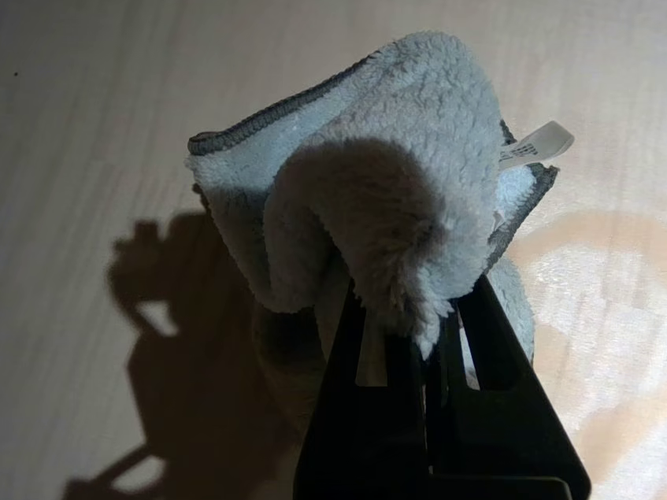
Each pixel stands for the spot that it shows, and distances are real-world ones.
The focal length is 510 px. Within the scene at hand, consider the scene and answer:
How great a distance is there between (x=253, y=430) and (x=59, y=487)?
0.08 meters

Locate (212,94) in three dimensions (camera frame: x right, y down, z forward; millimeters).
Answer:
(-49, -64, 215)

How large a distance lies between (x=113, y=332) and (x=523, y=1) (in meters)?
0.22

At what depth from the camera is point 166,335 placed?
211mm

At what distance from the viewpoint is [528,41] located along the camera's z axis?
219mm

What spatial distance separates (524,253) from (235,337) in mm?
126

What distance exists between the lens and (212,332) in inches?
8.32

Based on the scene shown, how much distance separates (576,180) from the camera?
0.711ft

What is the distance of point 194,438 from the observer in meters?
0.21

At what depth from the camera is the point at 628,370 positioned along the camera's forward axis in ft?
0.70

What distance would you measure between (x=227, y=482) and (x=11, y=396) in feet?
0.30

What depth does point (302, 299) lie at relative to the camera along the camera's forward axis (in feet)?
0.43

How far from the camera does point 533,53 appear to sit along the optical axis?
21.9 centimetres

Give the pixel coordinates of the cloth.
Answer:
[373, 193]

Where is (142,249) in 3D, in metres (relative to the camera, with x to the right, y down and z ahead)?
(-0.077, 0.000, 0.212)
